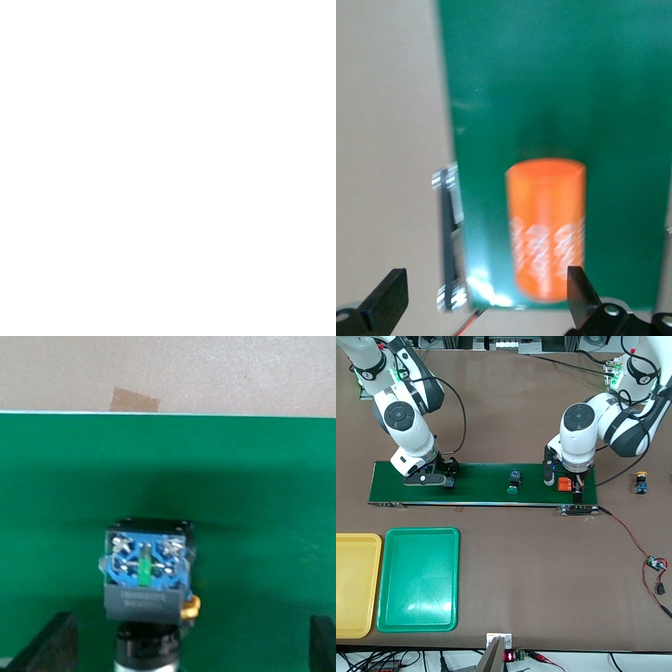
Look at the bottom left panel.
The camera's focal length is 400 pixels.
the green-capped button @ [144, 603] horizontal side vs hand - Left
